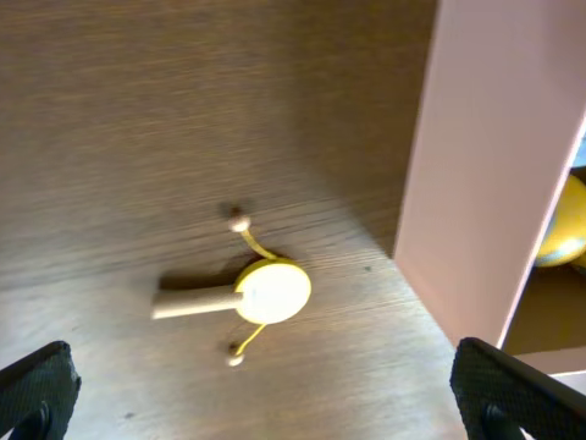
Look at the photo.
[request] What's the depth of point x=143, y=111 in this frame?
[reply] About 0.204 metres.
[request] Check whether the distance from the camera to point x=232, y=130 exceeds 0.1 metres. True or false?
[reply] True.
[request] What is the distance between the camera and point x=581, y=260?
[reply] About 0.249 metres.
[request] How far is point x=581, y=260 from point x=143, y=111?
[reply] About 0.270 metres.
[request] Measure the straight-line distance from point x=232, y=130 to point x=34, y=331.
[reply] About 0.191 metres.
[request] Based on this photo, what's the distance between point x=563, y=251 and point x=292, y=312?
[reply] About 0.162 metres.
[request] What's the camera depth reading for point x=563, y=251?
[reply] About 0.223 metres.
